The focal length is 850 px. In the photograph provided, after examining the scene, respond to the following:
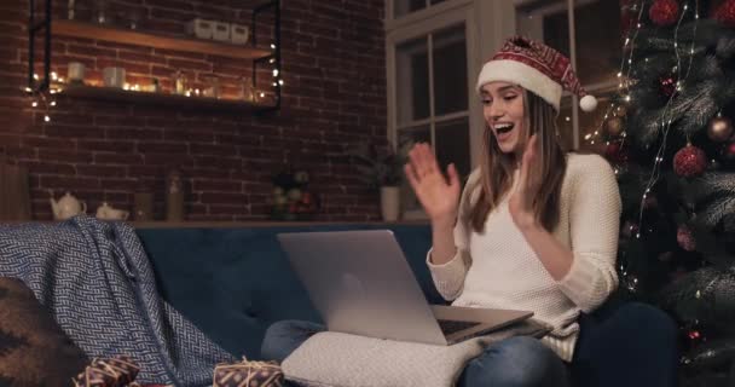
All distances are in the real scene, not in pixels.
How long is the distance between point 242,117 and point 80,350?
3042 millimetres

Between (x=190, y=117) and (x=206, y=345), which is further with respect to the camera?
(x=190, y=117)

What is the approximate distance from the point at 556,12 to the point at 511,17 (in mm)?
270

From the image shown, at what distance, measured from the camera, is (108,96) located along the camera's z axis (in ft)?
14.2

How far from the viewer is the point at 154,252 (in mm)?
2309

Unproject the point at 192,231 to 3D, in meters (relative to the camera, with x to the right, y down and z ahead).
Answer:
(-0.49, 0.11, 2.37)

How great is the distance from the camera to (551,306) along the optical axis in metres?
1.89

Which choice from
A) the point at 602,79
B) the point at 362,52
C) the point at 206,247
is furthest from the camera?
the point at 362,52

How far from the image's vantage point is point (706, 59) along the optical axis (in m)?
2.44

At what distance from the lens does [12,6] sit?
13.7 feet

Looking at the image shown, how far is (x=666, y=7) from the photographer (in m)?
2.58

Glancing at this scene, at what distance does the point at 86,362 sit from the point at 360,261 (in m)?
0.74

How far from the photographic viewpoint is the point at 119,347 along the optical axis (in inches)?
82.3

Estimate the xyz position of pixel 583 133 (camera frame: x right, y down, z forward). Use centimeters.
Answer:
(105, -29, 412)

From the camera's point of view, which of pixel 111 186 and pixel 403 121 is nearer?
pixel 111 186

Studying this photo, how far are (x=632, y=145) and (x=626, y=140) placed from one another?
1.1 inches

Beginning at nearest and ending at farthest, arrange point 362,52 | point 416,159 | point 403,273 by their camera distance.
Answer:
point 403,273 → point 416,159 → point 362,52

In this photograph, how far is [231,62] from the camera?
16.0 feet

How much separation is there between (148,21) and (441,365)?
3577mm

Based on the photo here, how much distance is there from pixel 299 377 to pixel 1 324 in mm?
659

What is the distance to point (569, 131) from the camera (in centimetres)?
420

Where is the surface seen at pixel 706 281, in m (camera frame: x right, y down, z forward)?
(0.94, 0.24, 2.35)

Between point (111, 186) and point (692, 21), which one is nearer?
point (692, 21)
